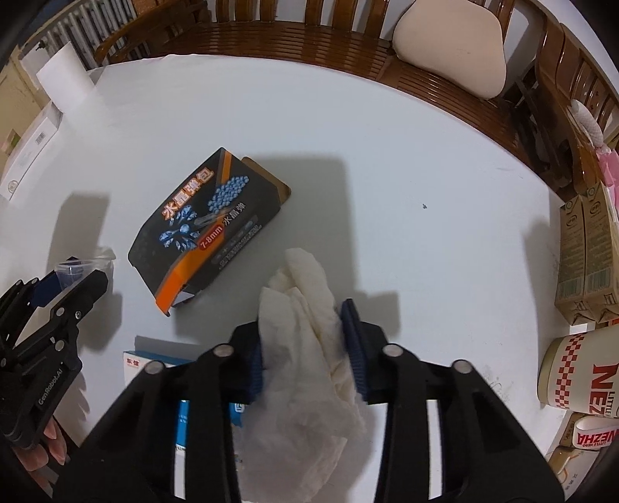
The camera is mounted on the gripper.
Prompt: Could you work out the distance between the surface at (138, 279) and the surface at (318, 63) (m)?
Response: About 0.756 meters apart.

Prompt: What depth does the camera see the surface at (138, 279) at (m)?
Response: About 0.130 meters.

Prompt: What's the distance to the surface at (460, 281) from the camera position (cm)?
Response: The surface at (460, 281) sits about 13.5 centimeters away.

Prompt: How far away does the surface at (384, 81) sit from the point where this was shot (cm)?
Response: I'd estimate 53.9 centimeters.

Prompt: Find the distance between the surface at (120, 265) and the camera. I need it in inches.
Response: I'd estimate 5.2 inches.

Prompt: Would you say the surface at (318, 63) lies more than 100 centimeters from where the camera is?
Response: No.

